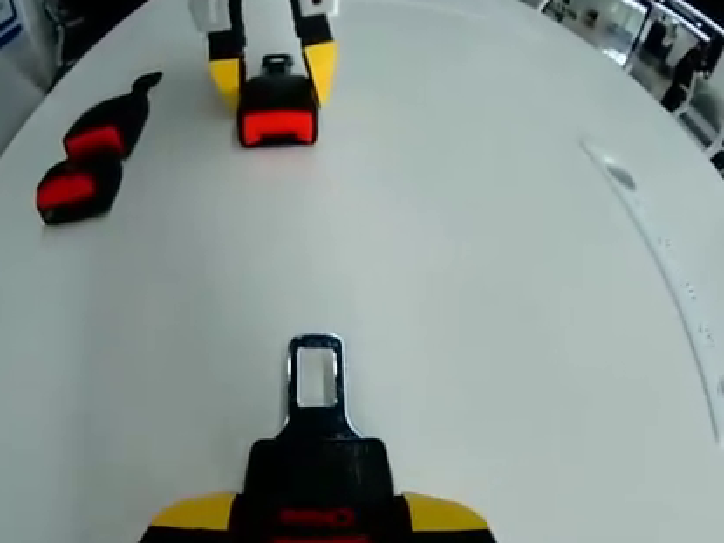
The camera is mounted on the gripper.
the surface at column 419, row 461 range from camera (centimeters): 13.3
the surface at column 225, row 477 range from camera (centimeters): 11.7
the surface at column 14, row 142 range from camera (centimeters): 23.5
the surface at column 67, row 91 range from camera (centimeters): 29.1
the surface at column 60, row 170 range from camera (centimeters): 16.2
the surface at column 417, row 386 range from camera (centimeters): 15.1
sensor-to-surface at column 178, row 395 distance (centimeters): 13.3
